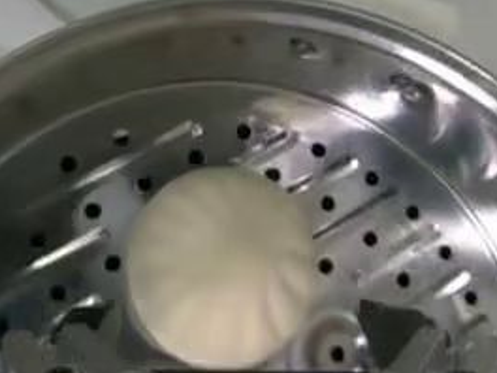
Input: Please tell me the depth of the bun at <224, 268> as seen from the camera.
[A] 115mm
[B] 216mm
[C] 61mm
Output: [B]
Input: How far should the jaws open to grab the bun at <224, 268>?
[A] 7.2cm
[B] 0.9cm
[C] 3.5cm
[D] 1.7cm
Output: [A]
